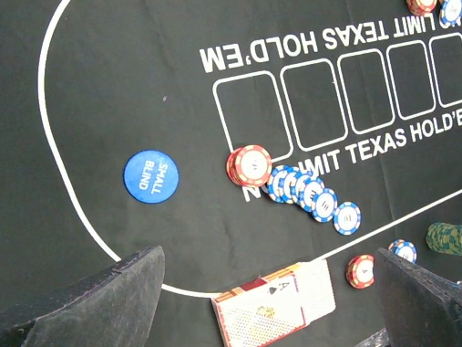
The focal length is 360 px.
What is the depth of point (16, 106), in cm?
28.5
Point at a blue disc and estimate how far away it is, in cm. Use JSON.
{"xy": [149, 175], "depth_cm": 33.0}
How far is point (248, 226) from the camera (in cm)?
38.1
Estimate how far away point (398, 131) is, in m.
0.46
